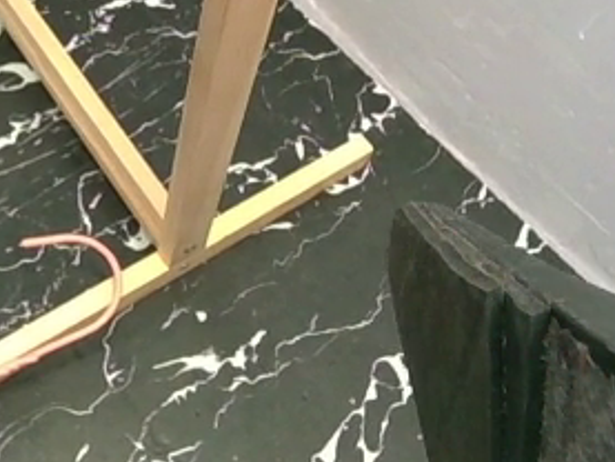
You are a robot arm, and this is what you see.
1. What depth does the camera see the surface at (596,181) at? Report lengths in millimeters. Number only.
514
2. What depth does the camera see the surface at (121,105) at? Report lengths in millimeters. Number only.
531
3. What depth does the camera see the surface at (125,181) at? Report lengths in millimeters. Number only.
479
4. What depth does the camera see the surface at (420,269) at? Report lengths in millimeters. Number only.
139
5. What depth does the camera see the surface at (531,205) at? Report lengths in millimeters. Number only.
556
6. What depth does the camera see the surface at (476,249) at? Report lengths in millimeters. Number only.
122
